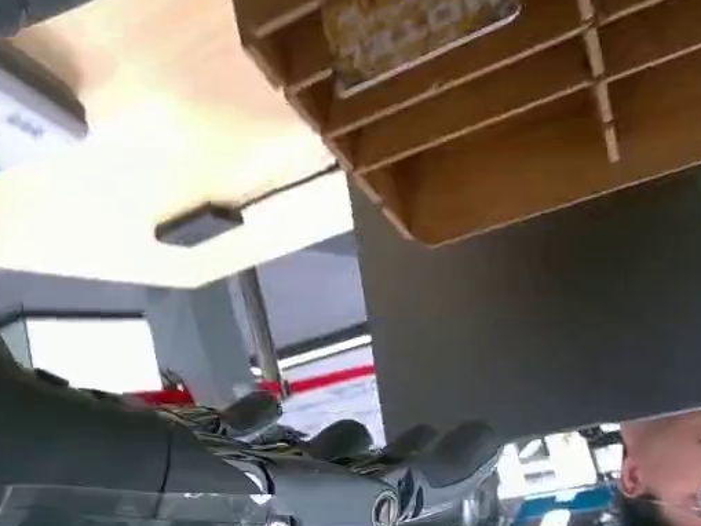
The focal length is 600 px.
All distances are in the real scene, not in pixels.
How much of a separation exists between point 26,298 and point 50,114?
3198 mm

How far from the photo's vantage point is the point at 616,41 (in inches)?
8.70

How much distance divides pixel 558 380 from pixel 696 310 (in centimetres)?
8.2

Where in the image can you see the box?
(597,101)

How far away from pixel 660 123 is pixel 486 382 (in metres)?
0.172

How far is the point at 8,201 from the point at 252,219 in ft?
0.745

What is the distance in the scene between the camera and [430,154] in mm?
301

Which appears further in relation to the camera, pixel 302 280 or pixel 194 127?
pixel 302 280

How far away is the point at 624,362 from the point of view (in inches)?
12.86

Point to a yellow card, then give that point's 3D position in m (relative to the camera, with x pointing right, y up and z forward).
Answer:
[417, 11], at (0.019, 0.071, 0.171)

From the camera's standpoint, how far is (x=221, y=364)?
5.384 ft

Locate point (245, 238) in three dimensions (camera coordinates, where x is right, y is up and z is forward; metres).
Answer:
(-0.117, 0.027, 0.671)

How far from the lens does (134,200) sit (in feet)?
1.646

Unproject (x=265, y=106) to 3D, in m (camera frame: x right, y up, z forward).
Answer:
(-0.057, 0.105, 0.404)

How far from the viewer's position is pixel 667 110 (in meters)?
0.260

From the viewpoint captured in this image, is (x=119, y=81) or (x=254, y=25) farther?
(x=119, y=81)

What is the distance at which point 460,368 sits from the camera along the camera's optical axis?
363 millimetres

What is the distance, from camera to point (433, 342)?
1.225 ft

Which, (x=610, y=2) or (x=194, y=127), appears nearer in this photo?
(x=610, y=2)
